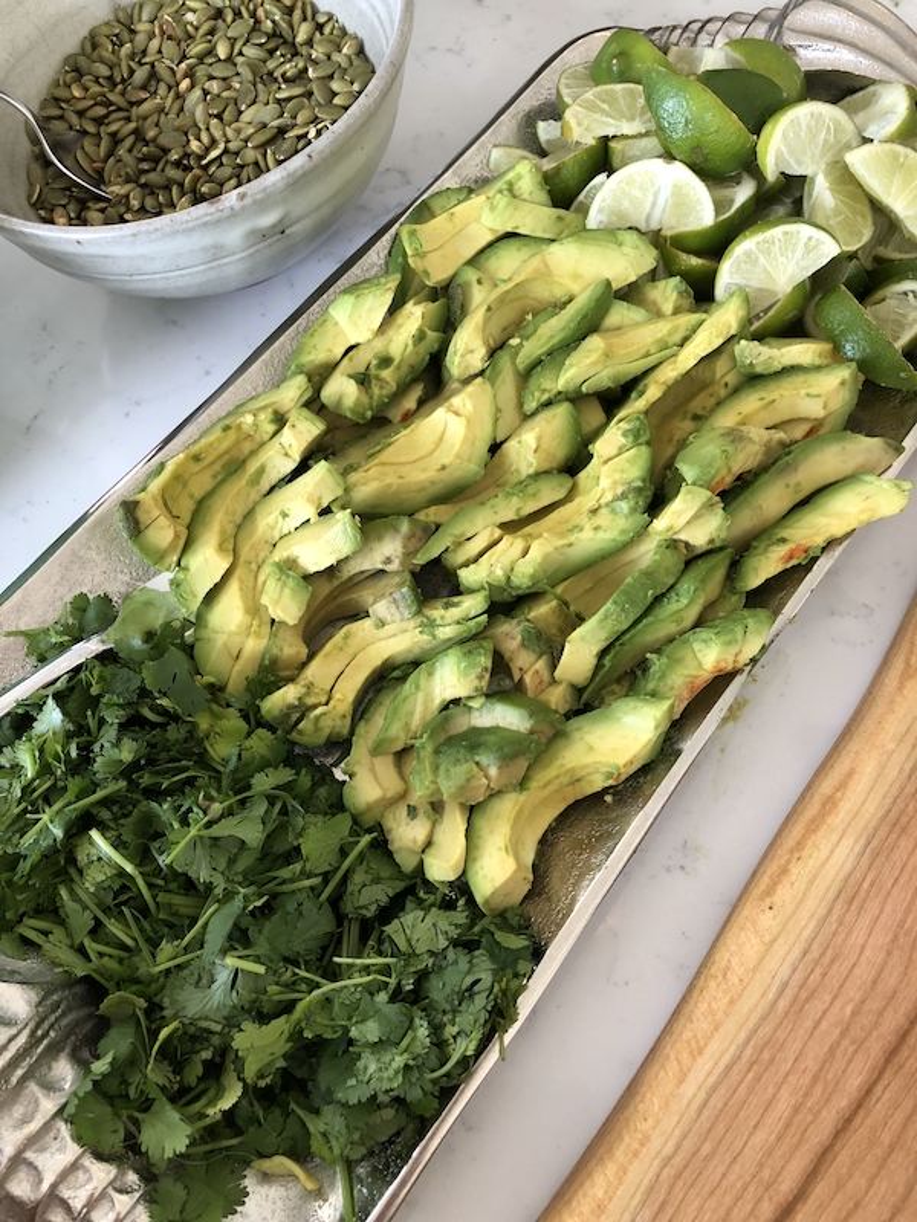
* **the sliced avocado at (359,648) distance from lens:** 60 centimetres.
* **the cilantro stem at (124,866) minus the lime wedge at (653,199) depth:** -9 centimetres.
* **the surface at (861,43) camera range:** 71 centimetres.
